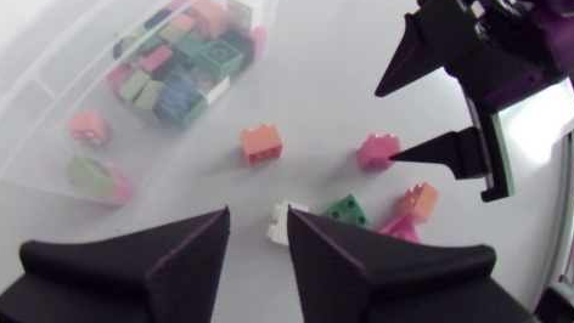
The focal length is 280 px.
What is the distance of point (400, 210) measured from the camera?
0.235 m

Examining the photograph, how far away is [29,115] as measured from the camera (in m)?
0.074

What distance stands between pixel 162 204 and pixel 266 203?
93mm

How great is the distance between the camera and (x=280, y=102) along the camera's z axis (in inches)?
10.65

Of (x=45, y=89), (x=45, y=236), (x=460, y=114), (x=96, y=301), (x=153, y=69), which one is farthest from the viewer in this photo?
(x=460, y=114)

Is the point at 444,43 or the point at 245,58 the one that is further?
the point at 245,58

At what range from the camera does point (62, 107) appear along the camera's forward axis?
9.2cm

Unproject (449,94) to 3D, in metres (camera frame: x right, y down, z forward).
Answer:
(0.209, -0.081, 0.300)

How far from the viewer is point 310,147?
10.12 inches

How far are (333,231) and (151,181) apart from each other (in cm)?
20.8

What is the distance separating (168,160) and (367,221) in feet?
0.606

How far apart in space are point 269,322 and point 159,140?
0.592 ft

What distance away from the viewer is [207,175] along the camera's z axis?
23.9 cm

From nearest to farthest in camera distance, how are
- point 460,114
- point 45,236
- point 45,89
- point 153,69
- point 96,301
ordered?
point 96,301 → point 45,89 → point 153,69 → point 45,236 → point 460,114

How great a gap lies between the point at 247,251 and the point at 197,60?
0.158m

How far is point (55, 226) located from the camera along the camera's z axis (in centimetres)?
20.1

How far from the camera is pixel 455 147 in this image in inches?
6.17

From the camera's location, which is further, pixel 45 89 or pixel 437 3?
pixel 437 3

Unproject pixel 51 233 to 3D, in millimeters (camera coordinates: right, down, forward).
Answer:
(-236, 81, 198)

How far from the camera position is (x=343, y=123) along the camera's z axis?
0.269m

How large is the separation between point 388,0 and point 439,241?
13.46 inches

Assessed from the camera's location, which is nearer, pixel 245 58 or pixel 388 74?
pixel 388 74

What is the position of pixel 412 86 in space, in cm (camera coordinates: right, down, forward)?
(15.2, -8.6, 29.6)
